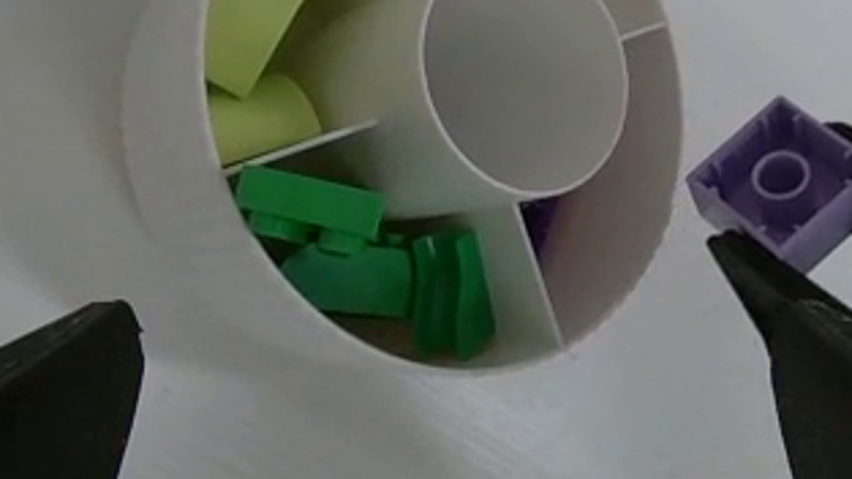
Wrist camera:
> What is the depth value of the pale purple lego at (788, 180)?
approximately 25.0 centimeters
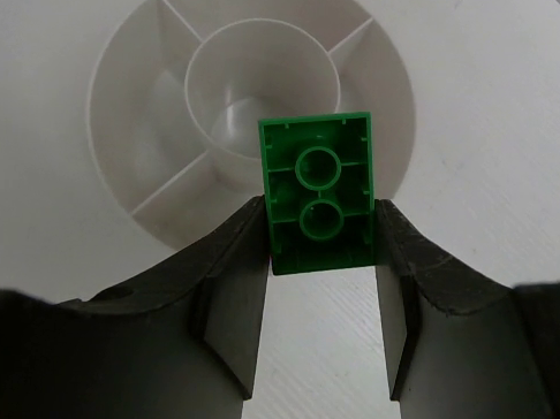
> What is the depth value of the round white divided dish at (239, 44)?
approximately 21.1 centimeters
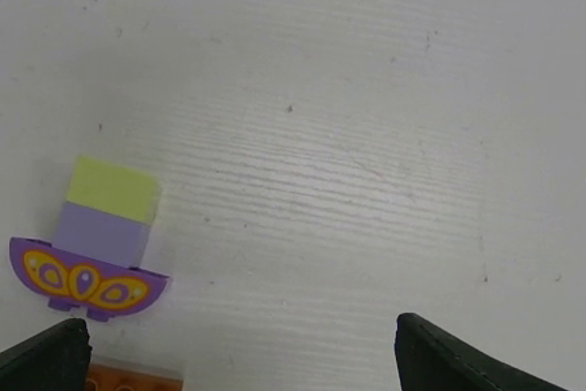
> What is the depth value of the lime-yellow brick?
approximately 21.1 centimeters
